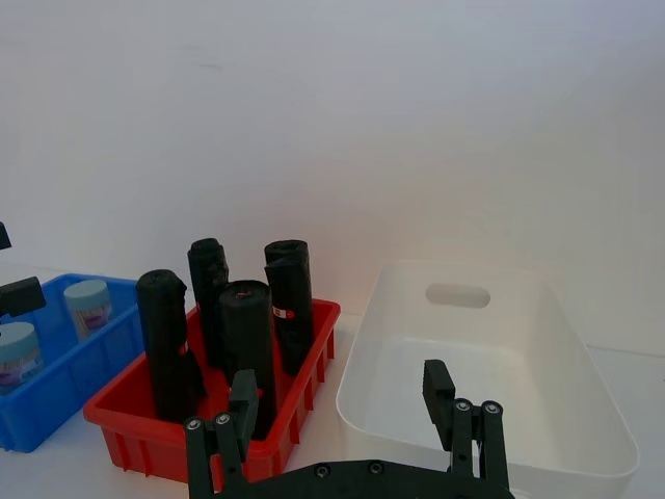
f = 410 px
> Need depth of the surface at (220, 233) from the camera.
~643 mm.
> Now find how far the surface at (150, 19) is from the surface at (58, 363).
~444 mm.
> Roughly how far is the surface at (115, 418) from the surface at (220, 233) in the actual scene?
~348 mm.
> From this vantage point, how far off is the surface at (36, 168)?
~689 mm.
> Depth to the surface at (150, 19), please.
~541 mm.
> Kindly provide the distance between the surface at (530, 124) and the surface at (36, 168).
~762 mm.
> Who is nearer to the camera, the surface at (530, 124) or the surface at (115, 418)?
The surface at (115, 418).
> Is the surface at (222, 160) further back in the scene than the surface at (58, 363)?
Yes.
